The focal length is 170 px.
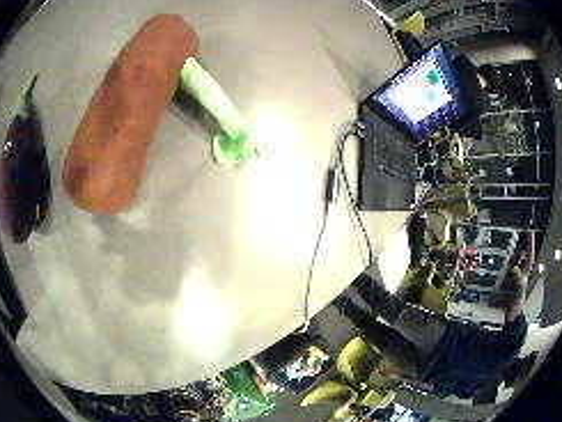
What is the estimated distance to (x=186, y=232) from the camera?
19.5cm

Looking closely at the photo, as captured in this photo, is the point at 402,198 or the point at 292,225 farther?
the point at 402,198

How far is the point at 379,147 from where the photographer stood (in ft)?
1.188

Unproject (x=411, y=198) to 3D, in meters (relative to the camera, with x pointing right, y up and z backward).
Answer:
(0.448, 0.032, -0.500)

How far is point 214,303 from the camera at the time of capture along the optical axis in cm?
22.1

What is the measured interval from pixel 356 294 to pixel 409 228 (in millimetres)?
1356

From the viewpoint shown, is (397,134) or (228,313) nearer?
(228,313)

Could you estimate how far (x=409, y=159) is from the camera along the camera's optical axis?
474 mm

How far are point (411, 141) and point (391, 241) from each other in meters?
0.938

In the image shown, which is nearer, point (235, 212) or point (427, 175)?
point (235, 212)

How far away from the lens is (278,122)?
24.1 centimetres

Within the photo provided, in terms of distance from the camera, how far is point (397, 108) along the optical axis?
1.100 ft

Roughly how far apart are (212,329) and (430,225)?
3792mm

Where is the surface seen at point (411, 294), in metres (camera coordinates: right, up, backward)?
(1.905, -1.292, -2.027)

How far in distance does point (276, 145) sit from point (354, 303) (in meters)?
1.285

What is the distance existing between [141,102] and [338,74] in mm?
382

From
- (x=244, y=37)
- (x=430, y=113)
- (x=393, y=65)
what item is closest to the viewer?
(x=244, y=37)

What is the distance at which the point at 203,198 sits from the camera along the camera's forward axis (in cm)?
20.1

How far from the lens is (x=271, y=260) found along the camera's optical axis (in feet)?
0.855

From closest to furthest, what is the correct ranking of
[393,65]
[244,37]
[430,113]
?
[244,37] < [430,113] < [393,65]

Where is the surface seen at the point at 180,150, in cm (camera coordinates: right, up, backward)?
(-12.1, 7.0, -17.9)

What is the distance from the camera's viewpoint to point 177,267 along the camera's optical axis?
0.631ft

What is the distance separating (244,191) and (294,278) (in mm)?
171
